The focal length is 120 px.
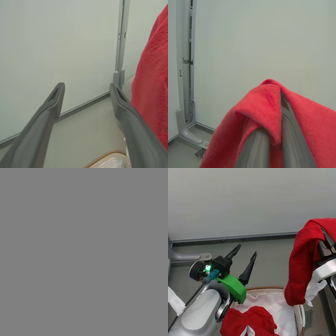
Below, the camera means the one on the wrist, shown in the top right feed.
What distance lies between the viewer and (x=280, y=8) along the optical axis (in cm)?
47.7

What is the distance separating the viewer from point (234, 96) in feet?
2.293

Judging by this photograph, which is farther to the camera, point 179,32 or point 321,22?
point 179,32

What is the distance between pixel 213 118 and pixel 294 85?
1.890ft

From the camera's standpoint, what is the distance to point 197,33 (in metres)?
0.683

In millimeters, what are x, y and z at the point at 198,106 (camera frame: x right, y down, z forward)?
(-349, 154, 828)

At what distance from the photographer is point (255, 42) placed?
22.25 inches

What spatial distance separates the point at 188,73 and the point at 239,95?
34.3 centimetres

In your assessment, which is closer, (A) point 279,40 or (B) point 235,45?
(A) point 279,40

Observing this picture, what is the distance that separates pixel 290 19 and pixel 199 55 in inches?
21.30

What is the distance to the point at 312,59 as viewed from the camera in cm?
48.3

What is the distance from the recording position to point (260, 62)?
0.585 m

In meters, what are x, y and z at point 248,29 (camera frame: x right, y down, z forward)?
(-0.014, -0.262, 0.560)

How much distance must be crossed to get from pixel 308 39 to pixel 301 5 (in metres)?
0.140

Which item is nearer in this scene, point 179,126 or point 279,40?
point 279,40

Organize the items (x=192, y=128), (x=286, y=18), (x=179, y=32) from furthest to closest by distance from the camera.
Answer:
(x=192, y=128) → (x=179, y=32) → (x=286, y=18)

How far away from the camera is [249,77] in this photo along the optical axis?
2.077ft

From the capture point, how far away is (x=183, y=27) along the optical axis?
0.628 meters

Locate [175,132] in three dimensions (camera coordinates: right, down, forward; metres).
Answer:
(-0.437, 0.279, 0.723)

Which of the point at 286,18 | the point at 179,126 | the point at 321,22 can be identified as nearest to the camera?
the point at 321,22

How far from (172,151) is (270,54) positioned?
2.591 ft

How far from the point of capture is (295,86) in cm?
54.6

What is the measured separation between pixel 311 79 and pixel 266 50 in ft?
0.860
